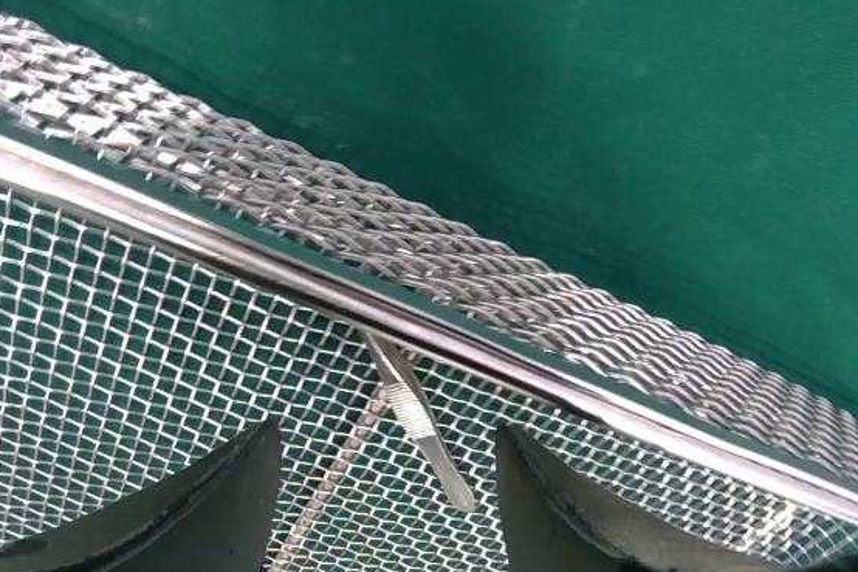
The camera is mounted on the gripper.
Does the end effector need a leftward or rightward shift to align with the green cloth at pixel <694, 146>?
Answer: right
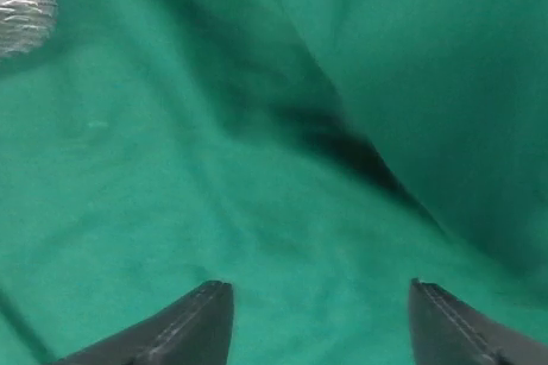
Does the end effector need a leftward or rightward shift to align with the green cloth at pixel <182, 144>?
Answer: left
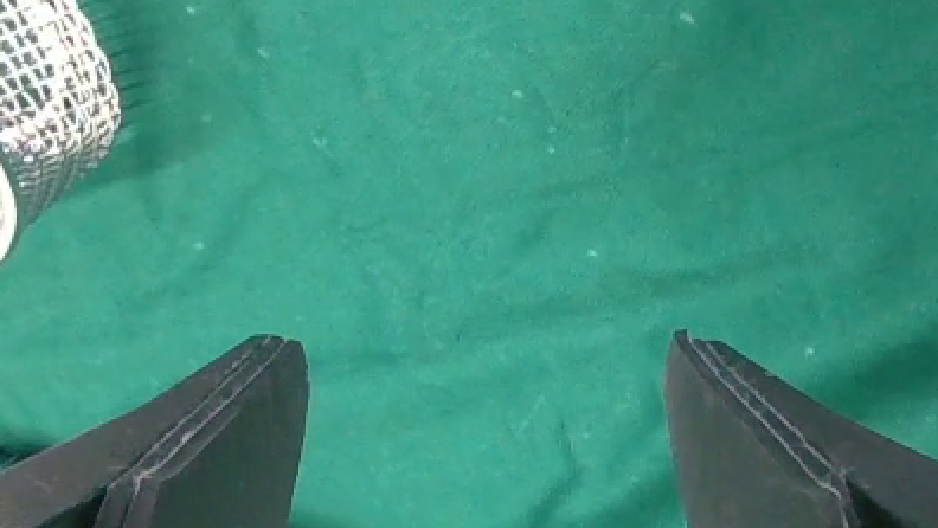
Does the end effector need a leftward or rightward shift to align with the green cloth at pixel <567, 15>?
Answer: right
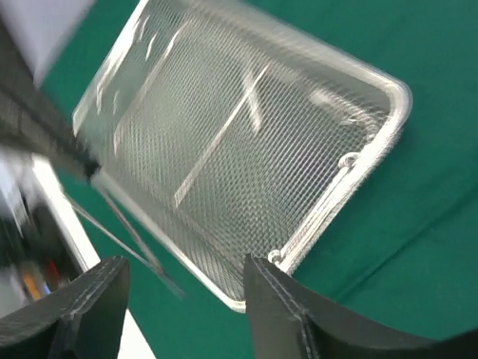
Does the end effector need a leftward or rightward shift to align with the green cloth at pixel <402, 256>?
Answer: right
